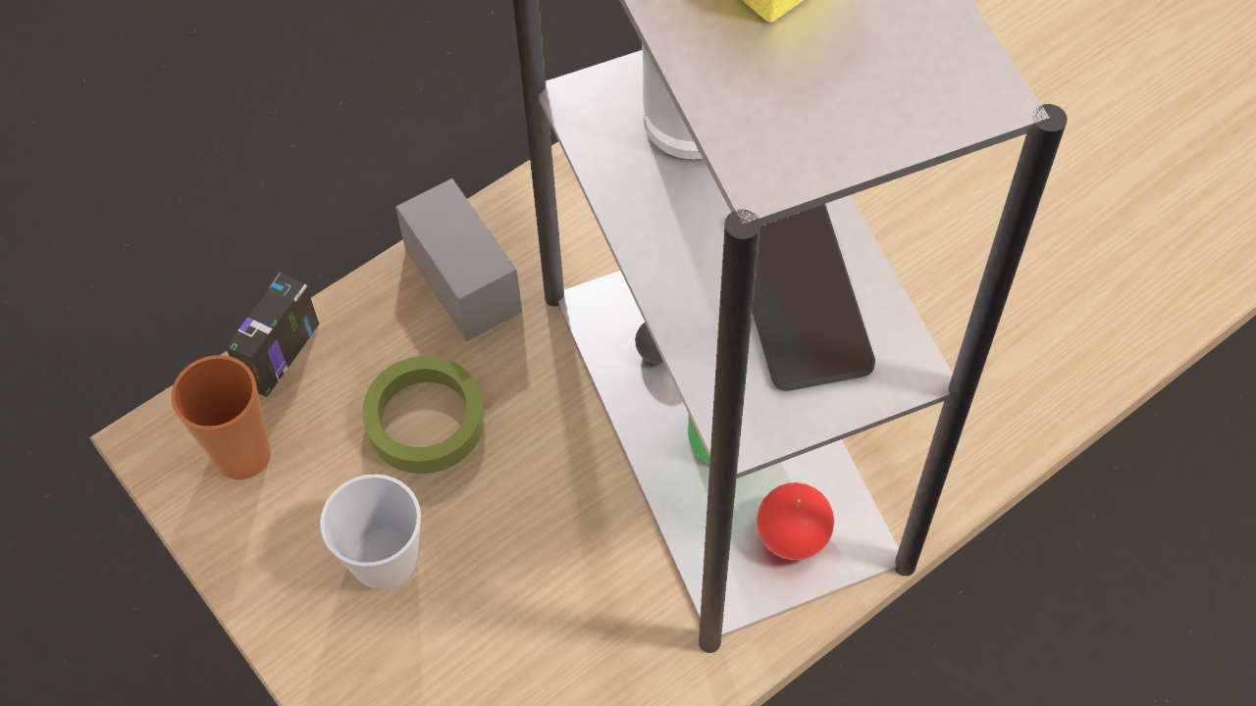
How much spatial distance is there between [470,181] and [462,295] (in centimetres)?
92.5

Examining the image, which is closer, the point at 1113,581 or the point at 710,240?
the point at 710,240

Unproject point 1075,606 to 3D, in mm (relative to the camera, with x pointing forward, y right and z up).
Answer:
(2047, 534, -302)

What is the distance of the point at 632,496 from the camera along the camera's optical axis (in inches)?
56.97

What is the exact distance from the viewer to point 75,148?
94.72 inches

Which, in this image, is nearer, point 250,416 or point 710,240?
point 710,240

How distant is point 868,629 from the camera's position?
203.6 centimetres

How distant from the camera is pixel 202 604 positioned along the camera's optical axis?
2063mm

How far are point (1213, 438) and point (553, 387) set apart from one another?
1037 millimetres

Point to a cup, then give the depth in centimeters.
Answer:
[373, 529], 142.9 centimeters

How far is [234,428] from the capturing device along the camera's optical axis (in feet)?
4.49

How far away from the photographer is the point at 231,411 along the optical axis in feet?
4.76

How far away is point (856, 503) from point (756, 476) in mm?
86

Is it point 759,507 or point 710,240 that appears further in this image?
point 759,507

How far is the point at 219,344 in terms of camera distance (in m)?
2.24

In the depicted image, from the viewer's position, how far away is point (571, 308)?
1531 mm

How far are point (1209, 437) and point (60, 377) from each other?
146.8 centimetres

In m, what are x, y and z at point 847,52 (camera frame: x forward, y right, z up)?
(0.917, 0.117, 0.161)
